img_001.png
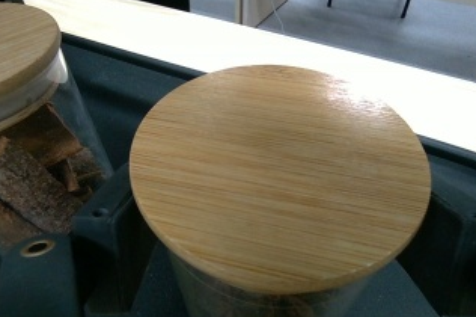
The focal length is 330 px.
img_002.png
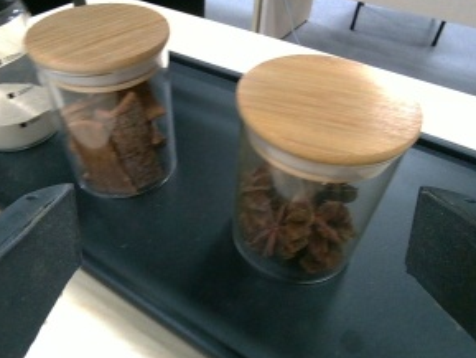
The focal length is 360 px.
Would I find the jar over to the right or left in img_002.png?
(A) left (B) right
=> B
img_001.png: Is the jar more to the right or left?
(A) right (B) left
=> B
